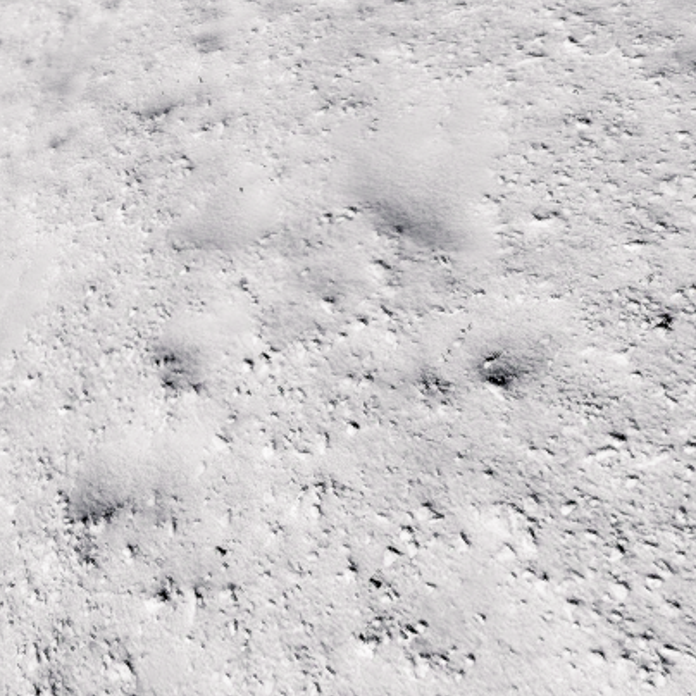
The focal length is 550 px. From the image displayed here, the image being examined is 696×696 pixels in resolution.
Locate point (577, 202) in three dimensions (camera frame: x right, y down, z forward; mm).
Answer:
(1486, -944, 3539)

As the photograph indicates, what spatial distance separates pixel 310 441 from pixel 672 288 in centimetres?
225

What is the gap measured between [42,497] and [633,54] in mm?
5327

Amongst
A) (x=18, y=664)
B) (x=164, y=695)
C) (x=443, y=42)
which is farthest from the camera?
(x=443, y=42)

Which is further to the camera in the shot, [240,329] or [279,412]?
[240,329]

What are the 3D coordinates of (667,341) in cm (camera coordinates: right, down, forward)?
(170, -4, 294)

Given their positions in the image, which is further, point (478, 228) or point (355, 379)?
point (478, 228)

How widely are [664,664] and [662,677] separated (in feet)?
0.17

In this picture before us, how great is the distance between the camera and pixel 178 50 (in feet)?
20.8

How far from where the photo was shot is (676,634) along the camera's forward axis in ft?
7.75

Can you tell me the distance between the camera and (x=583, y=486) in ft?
9.02

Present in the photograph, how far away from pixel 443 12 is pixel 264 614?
5093 millimetres

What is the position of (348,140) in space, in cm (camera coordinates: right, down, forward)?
(1, -175, 458)

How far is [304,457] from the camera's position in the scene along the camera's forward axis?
3.35m

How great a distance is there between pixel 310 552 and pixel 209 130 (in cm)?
414

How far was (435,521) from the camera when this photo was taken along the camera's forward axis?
115 inches

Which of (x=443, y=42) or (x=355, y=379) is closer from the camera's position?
(x=355, y=379)

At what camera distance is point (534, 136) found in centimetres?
392

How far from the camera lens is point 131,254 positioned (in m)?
4.85

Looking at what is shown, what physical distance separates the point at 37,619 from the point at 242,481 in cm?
156

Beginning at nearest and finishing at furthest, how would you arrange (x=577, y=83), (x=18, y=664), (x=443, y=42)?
(x=18, y=664) < (x=577, y=83) < (x=443, y=42)

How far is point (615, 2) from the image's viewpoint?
430 cm

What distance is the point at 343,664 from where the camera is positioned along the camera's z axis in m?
2.76
